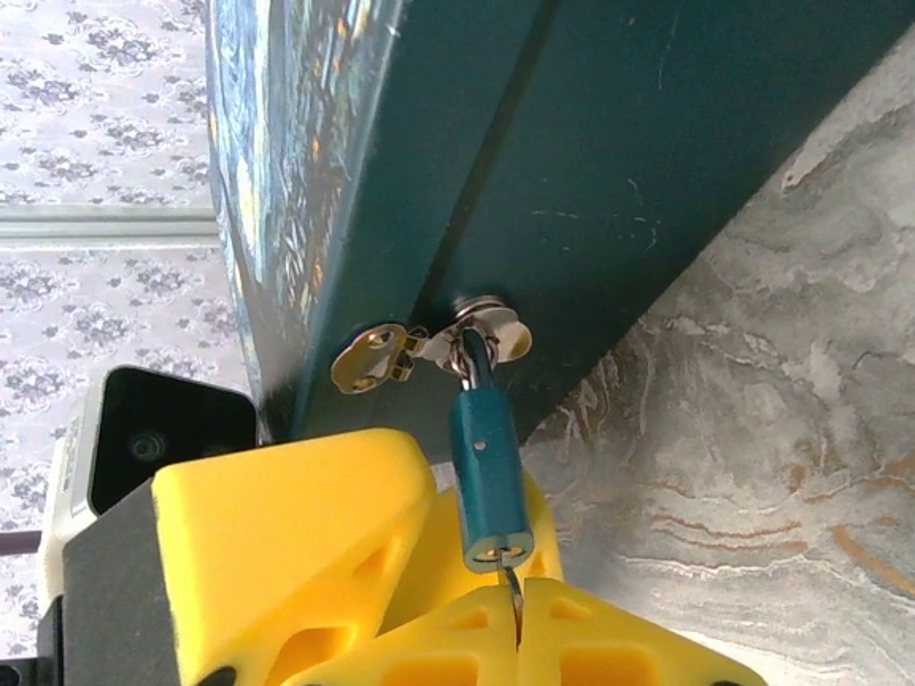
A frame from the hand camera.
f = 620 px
Before I do anything, I need to know how wide the tiny teal padlock at (x=496, y=531) is. Measure in inches. Answer in JSON. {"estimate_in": 0.4}
Camera-to-tiny teal padlock at (x=496, y=531) range in inches? Answer in JSON. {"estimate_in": 3.7}
If you measured the tiny teal padlock at (x=496, y=531) with a tape, what would you get along its longest side in inches? Answer in JSON. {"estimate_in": 1.5}
